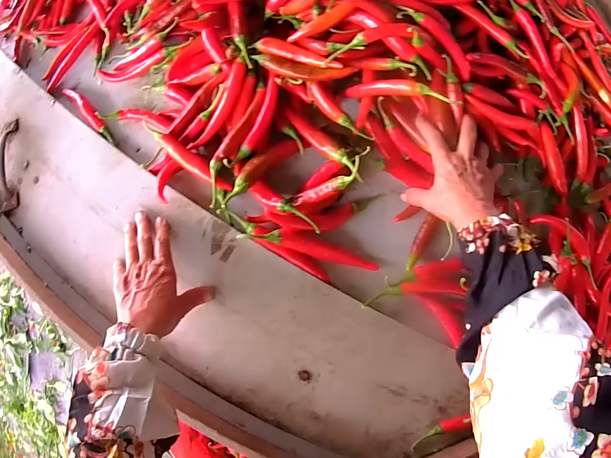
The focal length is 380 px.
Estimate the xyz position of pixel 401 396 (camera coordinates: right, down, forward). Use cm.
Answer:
(11.0, 21.2, 42.9)

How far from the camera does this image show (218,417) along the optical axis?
405mm

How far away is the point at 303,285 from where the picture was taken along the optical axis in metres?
0.446

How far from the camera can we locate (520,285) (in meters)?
0.296

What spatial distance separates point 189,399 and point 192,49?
1.454 feet

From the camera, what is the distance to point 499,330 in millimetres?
296

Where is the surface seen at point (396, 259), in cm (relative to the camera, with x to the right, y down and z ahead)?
(11.4, 3.9, 45.9)

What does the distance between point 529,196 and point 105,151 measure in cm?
62.0

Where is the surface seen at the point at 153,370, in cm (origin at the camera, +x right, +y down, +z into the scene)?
(-14.6, 12.5, 30.7)

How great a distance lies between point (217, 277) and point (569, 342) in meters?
0.378

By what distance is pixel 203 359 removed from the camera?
0.422 metres

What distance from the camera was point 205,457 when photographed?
766 mm

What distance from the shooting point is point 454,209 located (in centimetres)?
38.2

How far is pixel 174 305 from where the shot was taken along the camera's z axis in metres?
0.379

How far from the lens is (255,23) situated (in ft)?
1.535
